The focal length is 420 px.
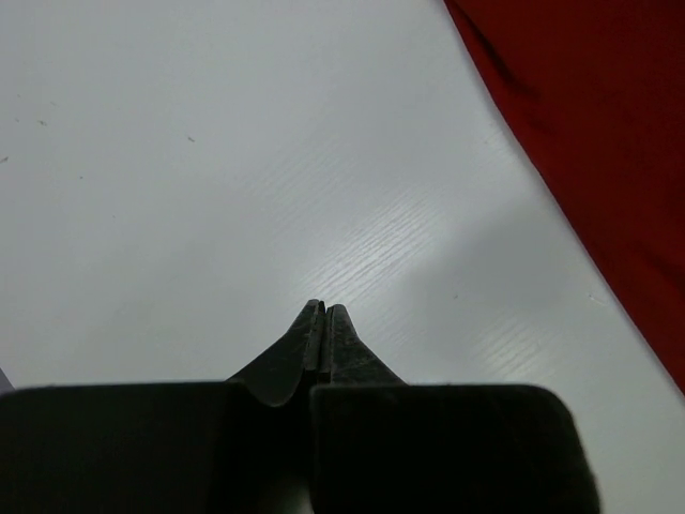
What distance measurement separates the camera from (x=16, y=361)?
37.1 cm

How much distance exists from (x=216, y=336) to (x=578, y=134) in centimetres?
28.6

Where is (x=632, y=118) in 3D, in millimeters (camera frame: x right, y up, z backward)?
(170, 86, -246)

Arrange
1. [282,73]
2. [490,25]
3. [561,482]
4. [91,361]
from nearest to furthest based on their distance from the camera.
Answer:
[561,482] < [490,25] < [282,73] < [91,361]

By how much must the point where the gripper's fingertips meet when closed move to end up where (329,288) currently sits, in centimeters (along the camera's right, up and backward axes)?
(-0.6, -0.2, -15.0)

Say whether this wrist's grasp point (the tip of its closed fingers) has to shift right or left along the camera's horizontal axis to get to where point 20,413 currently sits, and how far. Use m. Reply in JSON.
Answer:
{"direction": "left", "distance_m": 0.020}

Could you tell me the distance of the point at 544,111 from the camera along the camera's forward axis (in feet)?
0.84

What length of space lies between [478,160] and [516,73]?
0.06 meters

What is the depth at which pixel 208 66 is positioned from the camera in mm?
312

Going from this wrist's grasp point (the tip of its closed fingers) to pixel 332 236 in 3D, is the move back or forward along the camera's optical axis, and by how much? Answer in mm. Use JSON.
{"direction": "forward", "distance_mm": 147}

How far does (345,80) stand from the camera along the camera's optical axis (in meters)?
0.29

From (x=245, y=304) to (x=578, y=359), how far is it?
0.758 ft

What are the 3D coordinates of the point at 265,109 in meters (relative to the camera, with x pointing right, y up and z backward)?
(-0.058, 0.111, -0.303)

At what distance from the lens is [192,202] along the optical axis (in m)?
0.32

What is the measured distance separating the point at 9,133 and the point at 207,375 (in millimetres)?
273

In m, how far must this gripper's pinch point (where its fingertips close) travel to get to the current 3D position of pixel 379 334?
0.15

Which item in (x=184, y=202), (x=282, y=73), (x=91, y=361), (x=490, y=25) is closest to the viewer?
(x=490, y=25)

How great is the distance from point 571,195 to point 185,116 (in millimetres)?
278

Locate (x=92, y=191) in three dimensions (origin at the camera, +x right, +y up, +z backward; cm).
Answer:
(-20.9, 5.9, -34.3)

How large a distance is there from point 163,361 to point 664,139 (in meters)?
0.38

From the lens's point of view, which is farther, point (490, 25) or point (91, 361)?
point (91, 361)

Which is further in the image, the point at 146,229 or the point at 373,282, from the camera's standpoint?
the point at 146,229

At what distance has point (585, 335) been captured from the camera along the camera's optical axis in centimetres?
26.2

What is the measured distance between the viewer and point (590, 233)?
0.841 feet

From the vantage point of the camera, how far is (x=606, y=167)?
25.1 centimetres

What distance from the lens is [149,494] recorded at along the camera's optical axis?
0.03 metres

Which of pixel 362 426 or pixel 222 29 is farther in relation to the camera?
pixel 222 29
